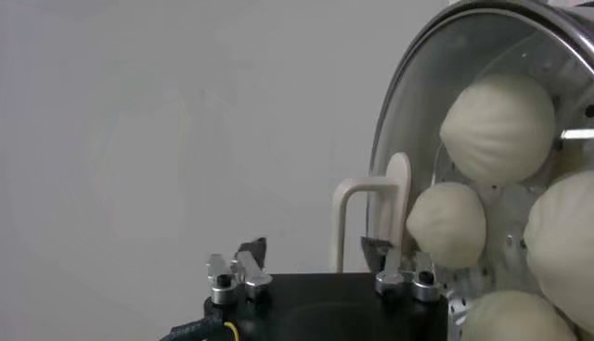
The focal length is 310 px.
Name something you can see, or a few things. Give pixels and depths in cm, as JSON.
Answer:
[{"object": "cream bar handle", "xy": [371, 182], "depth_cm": 20.3}]

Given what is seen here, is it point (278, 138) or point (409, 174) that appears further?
point (278, 138)

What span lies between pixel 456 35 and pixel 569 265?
0.164 metres

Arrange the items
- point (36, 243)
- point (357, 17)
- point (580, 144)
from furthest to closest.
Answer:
point (36, 243)
point (357, 17)
point (580, 144)

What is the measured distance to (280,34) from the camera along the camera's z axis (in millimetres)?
482

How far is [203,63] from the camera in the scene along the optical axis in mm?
488

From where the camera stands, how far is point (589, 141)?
0.175 metres

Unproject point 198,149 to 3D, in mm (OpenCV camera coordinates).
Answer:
(-163, -43, 503)

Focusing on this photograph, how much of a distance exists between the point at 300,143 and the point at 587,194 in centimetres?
39.2

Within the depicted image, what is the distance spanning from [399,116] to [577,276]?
190 millimetres

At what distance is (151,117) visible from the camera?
1.639 feet

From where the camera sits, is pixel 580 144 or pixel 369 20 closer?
pixel 580 144

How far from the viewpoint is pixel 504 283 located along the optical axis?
23.6 centimetres

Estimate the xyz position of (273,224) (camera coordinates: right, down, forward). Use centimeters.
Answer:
(-4.0, 8.3, 51.5)

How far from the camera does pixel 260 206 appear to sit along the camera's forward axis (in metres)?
0.511

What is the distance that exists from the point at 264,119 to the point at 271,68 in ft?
0.267

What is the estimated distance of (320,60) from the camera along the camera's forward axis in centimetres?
48.8

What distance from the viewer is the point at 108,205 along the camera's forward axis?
0.517 metres
